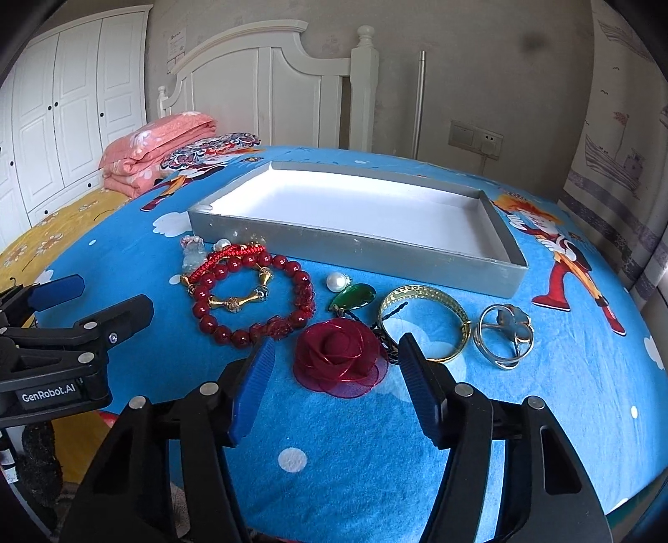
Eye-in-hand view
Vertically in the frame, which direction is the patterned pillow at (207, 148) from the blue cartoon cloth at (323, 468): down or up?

up

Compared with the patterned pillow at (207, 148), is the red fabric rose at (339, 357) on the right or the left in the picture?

right

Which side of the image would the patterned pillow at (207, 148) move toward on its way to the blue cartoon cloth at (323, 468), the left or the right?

right

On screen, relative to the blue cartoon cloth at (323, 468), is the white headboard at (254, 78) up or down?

up

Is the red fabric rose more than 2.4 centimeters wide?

yes

